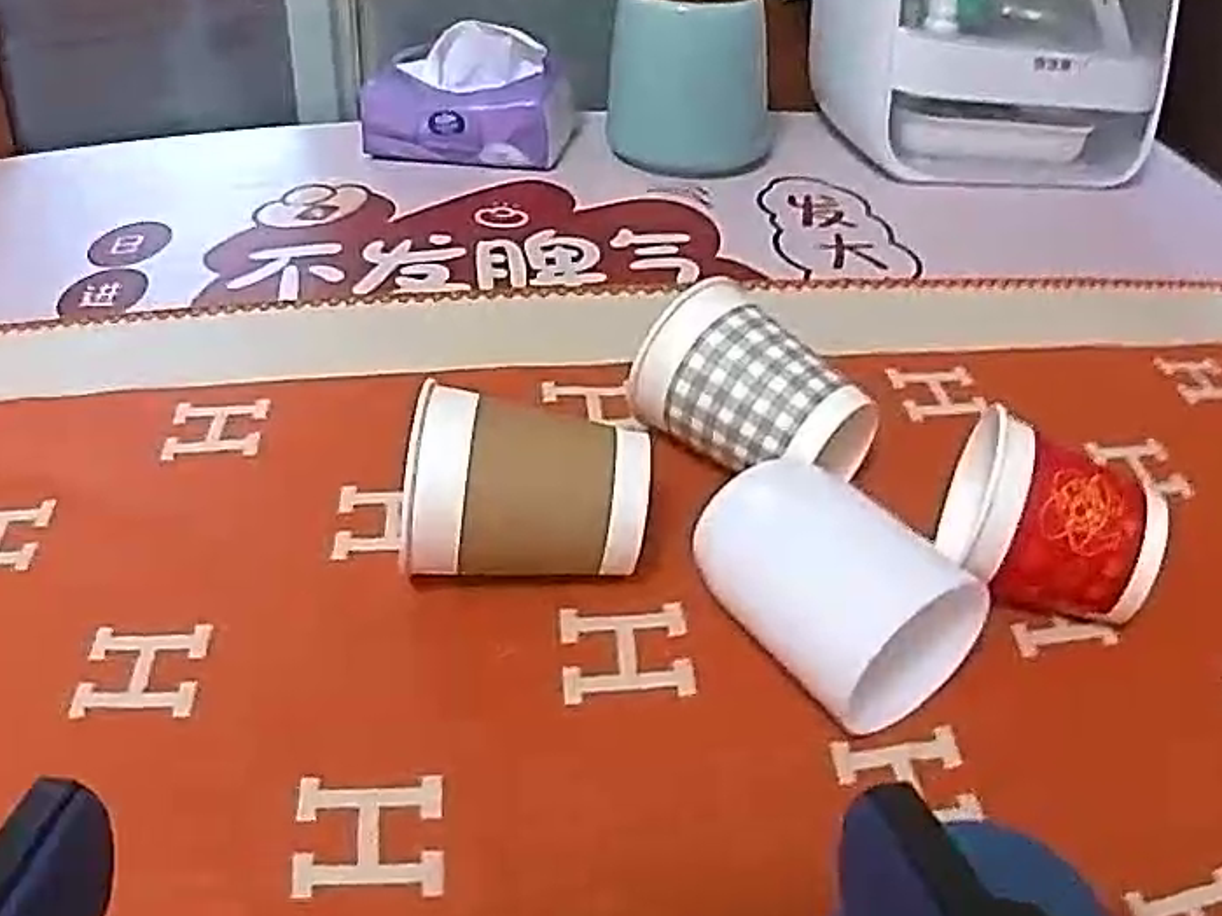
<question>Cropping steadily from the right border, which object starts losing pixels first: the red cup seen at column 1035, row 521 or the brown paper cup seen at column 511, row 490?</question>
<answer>the red cup</answer>
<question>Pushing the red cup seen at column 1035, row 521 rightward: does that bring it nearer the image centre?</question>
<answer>no</answer>
